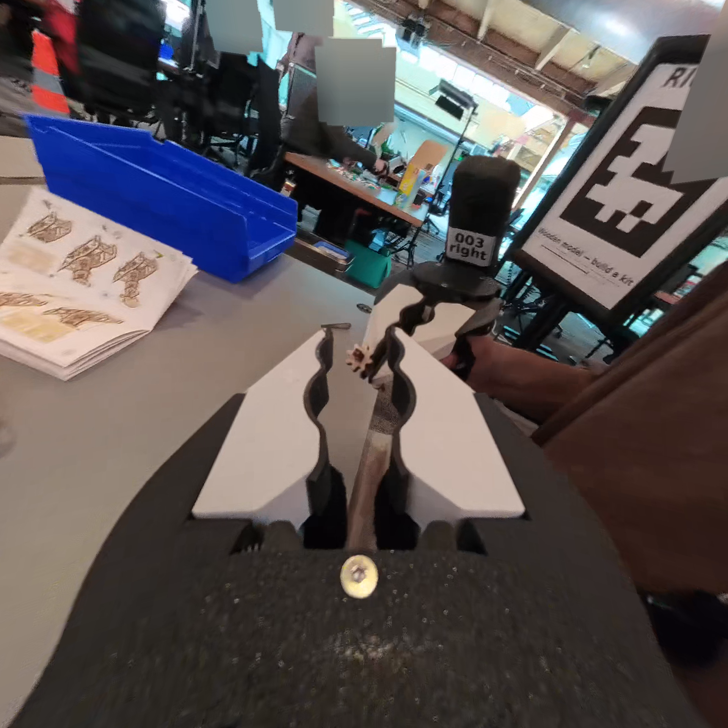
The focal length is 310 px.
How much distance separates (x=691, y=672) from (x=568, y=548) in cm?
19.2

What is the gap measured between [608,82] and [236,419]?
7.350 metres

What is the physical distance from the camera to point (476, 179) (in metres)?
0.210

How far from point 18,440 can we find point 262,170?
92.87 inches

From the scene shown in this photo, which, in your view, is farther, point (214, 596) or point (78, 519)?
point (78, 519)

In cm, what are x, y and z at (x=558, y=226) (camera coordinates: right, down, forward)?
(31.4, -22.2, 49.4)

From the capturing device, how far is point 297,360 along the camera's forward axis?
0.110 m

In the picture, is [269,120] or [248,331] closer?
[248,331]

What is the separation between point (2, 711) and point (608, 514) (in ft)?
1.087

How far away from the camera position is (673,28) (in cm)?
259.8

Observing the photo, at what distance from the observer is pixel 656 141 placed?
1.292ft

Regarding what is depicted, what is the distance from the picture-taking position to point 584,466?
24.4 cm

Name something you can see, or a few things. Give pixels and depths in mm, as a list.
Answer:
- grey table (118, 413): 237 mm
- blue bin (157, 197): 389 mm

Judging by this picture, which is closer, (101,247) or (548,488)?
(548,488)

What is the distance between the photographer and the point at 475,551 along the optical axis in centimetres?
6.2

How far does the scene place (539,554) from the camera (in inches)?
2.22

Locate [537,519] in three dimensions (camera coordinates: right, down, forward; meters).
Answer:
(0.035, 0.032, 0.062)

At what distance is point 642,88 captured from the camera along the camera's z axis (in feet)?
1.352
